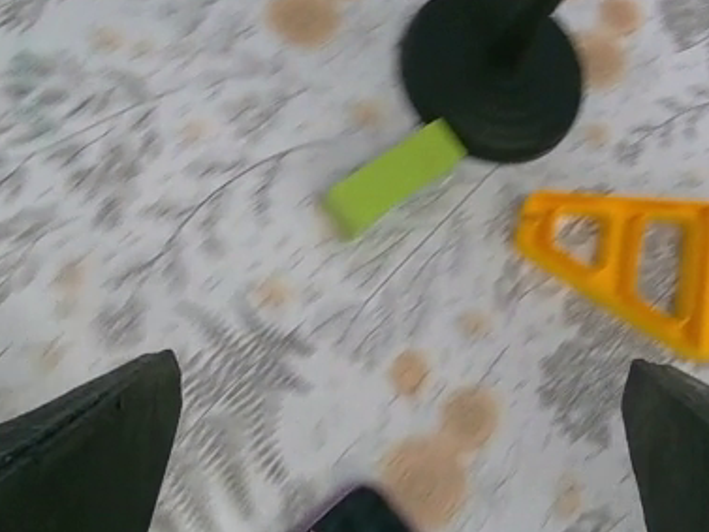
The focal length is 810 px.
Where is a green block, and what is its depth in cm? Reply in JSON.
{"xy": [378, 187], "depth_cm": 41.5}
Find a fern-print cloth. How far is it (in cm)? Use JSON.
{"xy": [2, 85], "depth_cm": 40.5}
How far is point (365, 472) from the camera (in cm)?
39.8
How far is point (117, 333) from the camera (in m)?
0.386
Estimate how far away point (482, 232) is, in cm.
44.9
